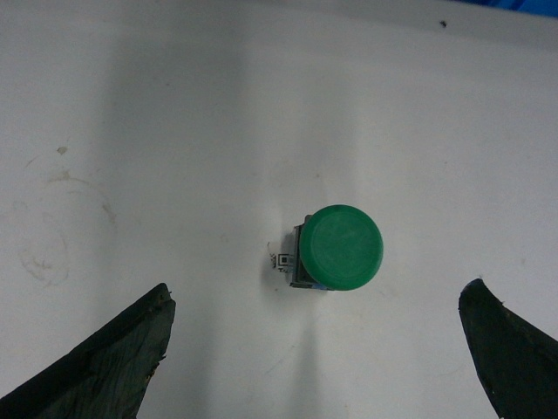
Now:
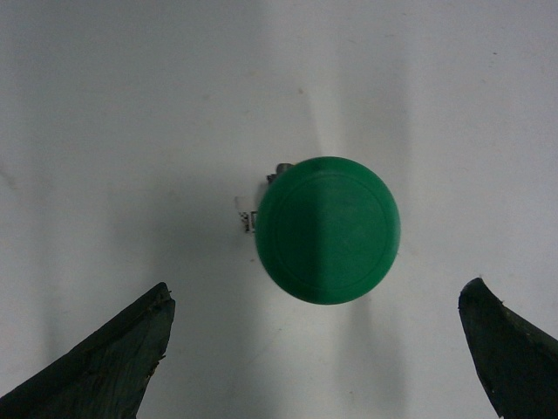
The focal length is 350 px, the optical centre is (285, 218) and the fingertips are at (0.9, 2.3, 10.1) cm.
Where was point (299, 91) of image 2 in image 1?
[317, 176]
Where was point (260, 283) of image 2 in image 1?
[280, 307]
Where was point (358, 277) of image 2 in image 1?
[359, 271]
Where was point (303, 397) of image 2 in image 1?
[308, 407]
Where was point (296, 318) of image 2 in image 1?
[307, 338]
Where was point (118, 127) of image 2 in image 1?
[191, 187]
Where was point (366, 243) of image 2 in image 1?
[363, 252]
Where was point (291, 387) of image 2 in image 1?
[299, 397]
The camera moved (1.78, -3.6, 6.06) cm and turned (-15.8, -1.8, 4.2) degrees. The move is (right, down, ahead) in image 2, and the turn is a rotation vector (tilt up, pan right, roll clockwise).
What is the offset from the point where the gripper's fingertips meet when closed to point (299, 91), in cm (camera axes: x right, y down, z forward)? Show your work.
Same point in image 1: (317, 176)
Lens distortion: small
Corrected for the turn = (317, 176) rotated by (15.8, 1.8, -4.2) degrees = (324, 69)
Shift in x = 324 − 299 = 25 px
Pixels from centre = 324 − 285 = 39 px
Depth = (focal length × move right − pixels from centre × move ahead) ÷ shift = (350 × 1.78 − 39 × 6.06) ÷ 25 = (623 − 236.34) ÷ 25 = 386.66 ÷ 25 = 15.5 cm
Right of the camera = (x − centre x) × depth ÷ focal length = (299 − 285) × 15.5 ÷ 350 = 0.6 cm
Down from the camera = (y − centre y) × depth ÷ focal length = (91 − 218) × 15.5 ÷ 350 = -5.6 cm
Offset = (right, down, depth) − fingertips = (0.6, -5.6, 15.5) − (0.9, 2.3, 10.1) = (-0.3, -7.9, 5.4) cm
Between the fingers? no
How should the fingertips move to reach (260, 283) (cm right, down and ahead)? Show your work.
Same point in image 1: (280, 307)
Lens distortion: small
Corrected for the turn = (280, 307) rotated by (15.8, 1.8, -4.2) degrees = (294, 208)
Shift in y = 208 − 283 = -75 px
Pixels from centre = 208 − 218 = -10 px
Depth = (focal length × move down − pixels from centre × move ahead) ÷ shift = (350 × (-3.6) − (-10) × 6.06) ÷ (-75) = (-1260 − (-60.6)) ÷ (-75) = -1199.4 ÷ (-75) = 16.0 cm
Right of the camera = (x − centre x) × depth ÷ focal length = (260 − 285) × 16.0 ÷ 350 = -1.1 cm
Down from the camera = (y − centre y) × depth ÷ focal length = (283 − 218) × 16.0 ÷ 350 = 3.0 cm
Offset = (right, down, depth) − fingertips = (-1.1, 3.0, 16.0) − (0.9, 2.3, 10.1) = (-2.0, 0.7, 5.9) cm
Between the fingers? no
